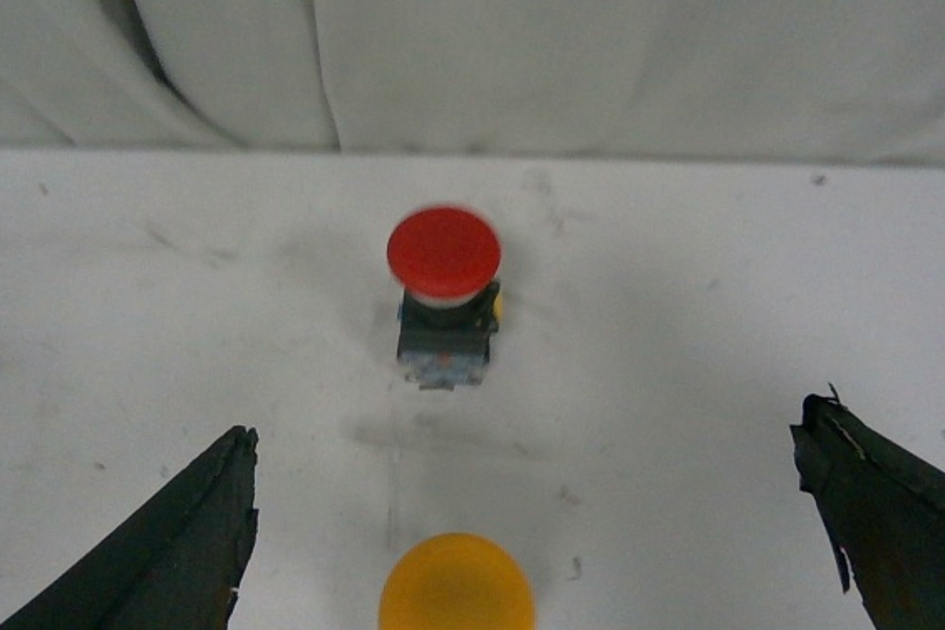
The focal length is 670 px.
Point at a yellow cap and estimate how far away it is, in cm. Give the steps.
Pixel: (456, 599)
Endpoints: (381, 603), (533, 603)
Apparent size = 533 − 381 = 152 px
Actual size ≈ 3.7 cm
Depth = focal length × actual size ÷ apparent size = 670 × 3.7 ÷ 152 = 16.3 cm
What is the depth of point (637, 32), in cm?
26.4
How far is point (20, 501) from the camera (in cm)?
24.8
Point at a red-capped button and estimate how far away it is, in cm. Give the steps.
Pixel: (441, 247)
Endpoints: (387, 253), (500, 253)
Apparent size = 500 − 387 = 113 px
Actual size ≈ 3.7 cm
Depth = focal length × actual size ÷ apparent size = 670 × 3.7 ÷ 113 = 21.9 cm
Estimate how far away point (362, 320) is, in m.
0.292
